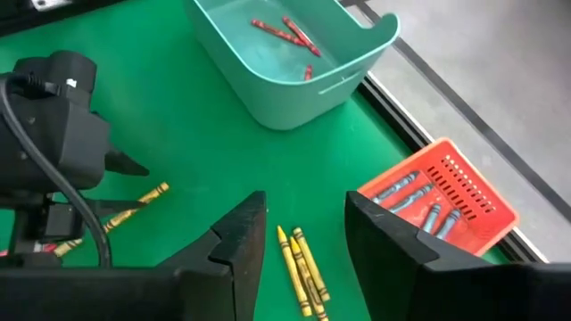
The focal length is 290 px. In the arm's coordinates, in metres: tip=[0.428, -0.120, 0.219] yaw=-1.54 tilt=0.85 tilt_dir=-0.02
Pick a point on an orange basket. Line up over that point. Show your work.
Orange basket: pixel (472, 193)
Spot straight below the gripper: (283, 274)
Error right in the picture: about 0.211 m
Error up in the picture: about 0.082 m
Picture right, in the arm's axes = (cos(yaw), sin(yaw)) = (cos(-1.54), sin(-1.54)) = (0.031, -1.000)
Picture up, in the arm's axes = (-sin(yaw), cos(yaw)) = (1.000, 0.031)
Move = error right * picture right + error up * picture up = 0.211 * (0.031, -1.000) + 0.082 * (1.000, 0.031) = (0.089, -0.208) m
Target = tip + move = (0.428, -0.120) + (0.089, -0.208) = (0.517, -0.328) m
Distance to move = sqrt(0.089^2 + (-0.208)^2) = 0.226 m
Already lined up (within 0.02 m)? 0.226 >= 0.02, so no
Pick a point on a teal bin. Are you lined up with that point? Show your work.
Teal bin: pixel (294, 85)
Spot straight below the gripper: (283, 274)
Error right in the picture: about 0.004 m
Error up in the picture: about 0.145 m
Picture right, in the arm's axes = (cos(yaw), sin(yaw)) = (cos(-1.54), sin(-1.54)) = (0.031, -1.000)
Picture up, in the arm's axes = (-sin(yaw), cos(yaw)) = (1.000, 0.031)
Move = error right * picture right + error up * picture up = 0.004 * (0.031, -1.000) + 0.145 * (1.000, 0.031) = (0.145, 0.000) m
Target = tip + move = (0.428, -0.120) + (0.145, 0.000) = (0.573, -0.120) m
Distance to move = sqrt(0.145^2 + 0.000^2) = 0.145 m
Lined up (within 0.02 m)? 0.145 >= 0.02, so no
